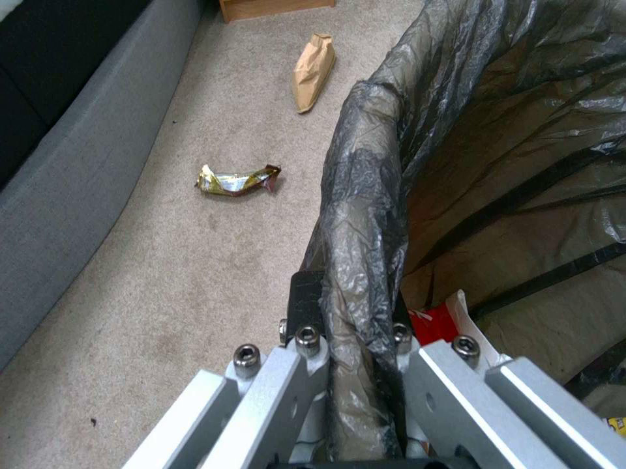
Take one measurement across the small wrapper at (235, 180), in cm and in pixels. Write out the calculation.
Physical size ≈ 16.6 cm
Edge pixels: (197, 180), (275, 180)
Size in pixels = 275 - 197 = 78 px
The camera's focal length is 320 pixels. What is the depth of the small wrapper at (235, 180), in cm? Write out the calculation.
Depth = focal length * physical size / size in pixels = 320 * 16.6 / 78 = 68.1 cm
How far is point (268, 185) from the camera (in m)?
0.67
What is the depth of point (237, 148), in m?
0.76
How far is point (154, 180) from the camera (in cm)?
74.5
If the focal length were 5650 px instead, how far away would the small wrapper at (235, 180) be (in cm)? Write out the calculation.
Depth = focal length * physical size / size in pixels = 5650 * 16.6 / 78 = 1202.4 cm
